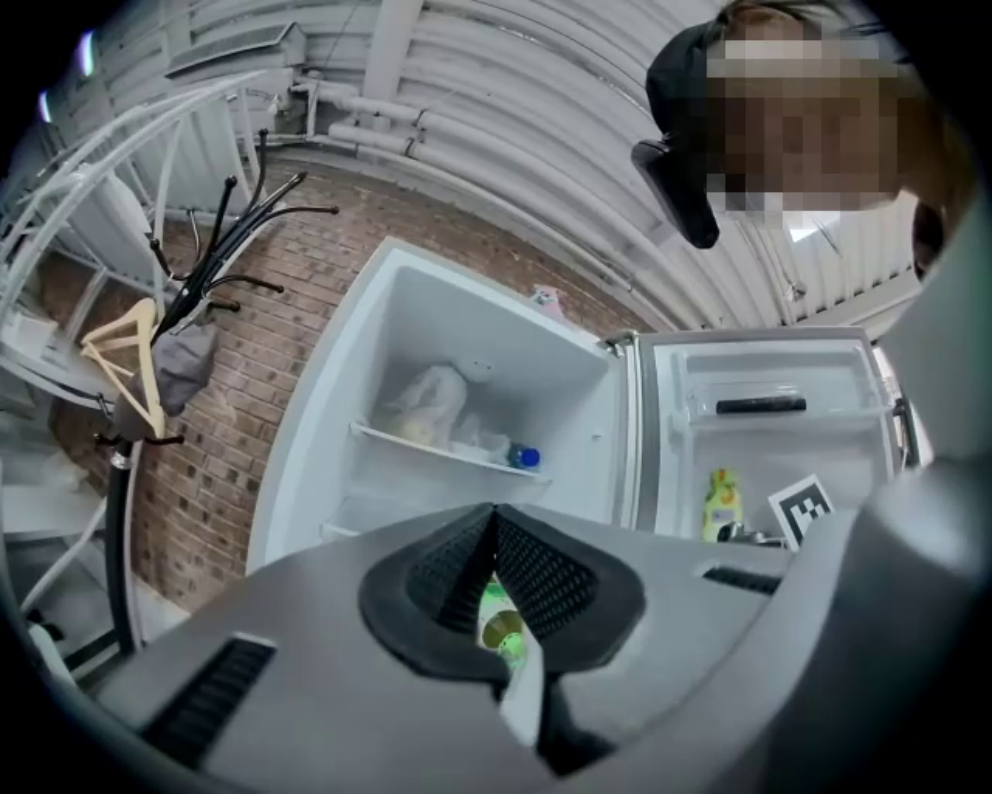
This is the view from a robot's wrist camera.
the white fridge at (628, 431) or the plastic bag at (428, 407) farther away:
the plastic bag
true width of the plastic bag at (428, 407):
14 cm
